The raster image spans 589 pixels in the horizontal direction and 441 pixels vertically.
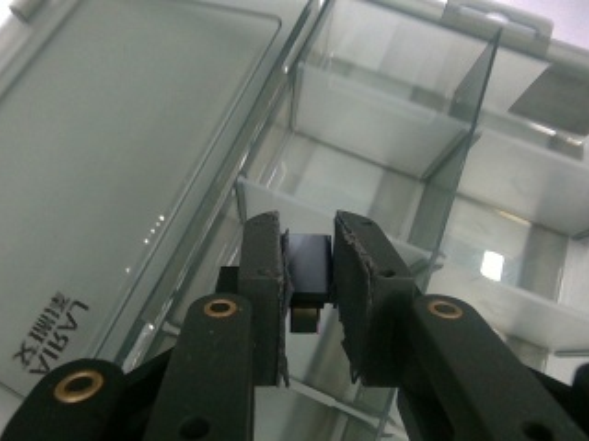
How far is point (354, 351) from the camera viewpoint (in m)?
0.082

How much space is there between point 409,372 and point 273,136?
123 millimetres

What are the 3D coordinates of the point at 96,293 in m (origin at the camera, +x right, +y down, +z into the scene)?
(-0.076, 0.028, 0.148)

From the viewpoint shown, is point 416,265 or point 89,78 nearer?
point 416,265

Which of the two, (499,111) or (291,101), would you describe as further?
(499,111)

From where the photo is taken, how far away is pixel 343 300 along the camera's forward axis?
89 mm

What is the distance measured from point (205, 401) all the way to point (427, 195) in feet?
0.433

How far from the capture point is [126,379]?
0.189 feet

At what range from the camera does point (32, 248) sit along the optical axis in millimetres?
153

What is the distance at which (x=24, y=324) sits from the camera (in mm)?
143

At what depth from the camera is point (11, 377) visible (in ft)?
0.444

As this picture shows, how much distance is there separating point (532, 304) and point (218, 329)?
10.0cm

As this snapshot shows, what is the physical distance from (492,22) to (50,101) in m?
0.190

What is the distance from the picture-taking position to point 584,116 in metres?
0.171

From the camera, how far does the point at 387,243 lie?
0.089 meters

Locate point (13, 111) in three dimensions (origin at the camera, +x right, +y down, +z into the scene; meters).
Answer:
(-0.127, -0.050, 0.173)

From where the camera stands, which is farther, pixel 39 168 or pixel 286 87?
pixel 39 168

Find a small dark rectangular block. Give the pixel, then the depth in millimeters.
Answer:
(308,267), 92 millimeters
